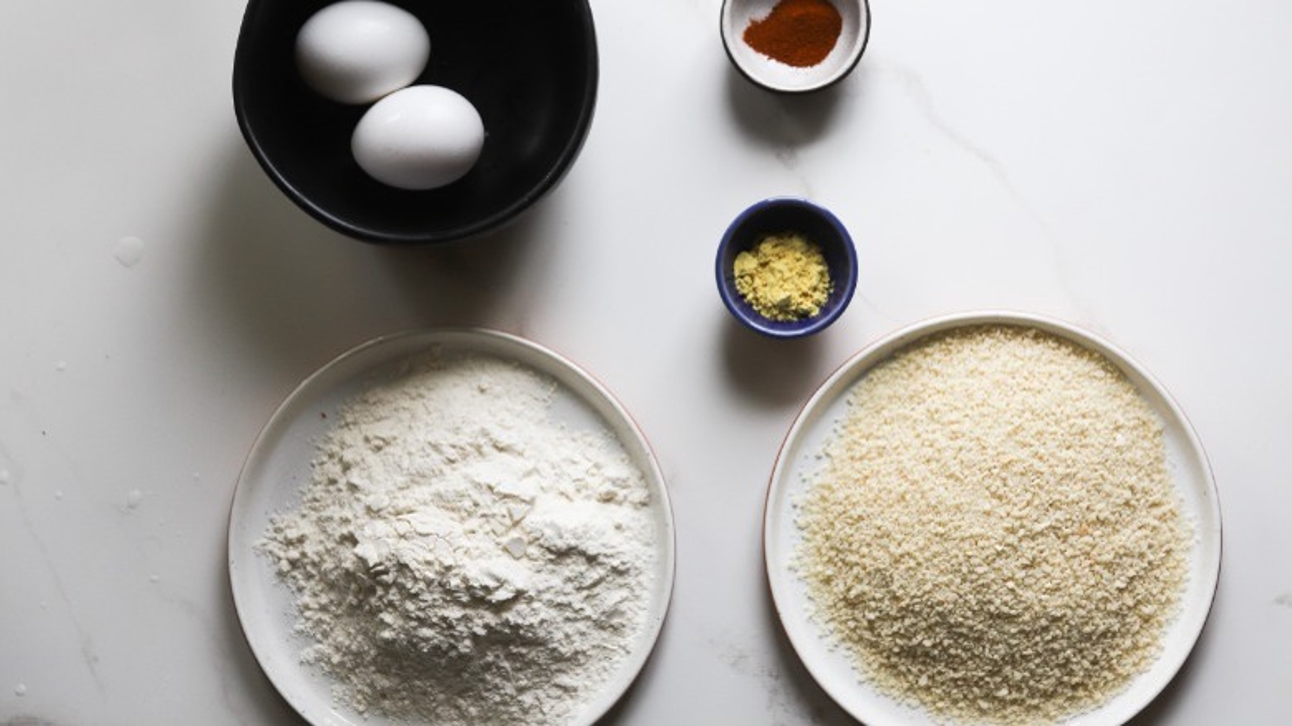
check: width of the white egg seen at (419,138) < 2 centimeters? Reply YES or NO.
NO.
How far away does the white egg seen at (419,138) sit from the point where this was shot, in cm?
Approximately 68 centimeters.
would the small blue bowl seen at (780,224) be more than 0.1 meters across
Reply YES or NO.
NO.
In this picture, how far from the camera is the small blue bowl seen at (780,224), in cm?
Approximately 74 centimeters.
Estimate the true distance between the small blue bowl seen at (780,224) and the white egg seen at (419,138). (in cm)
Approximately 17 centimeters.
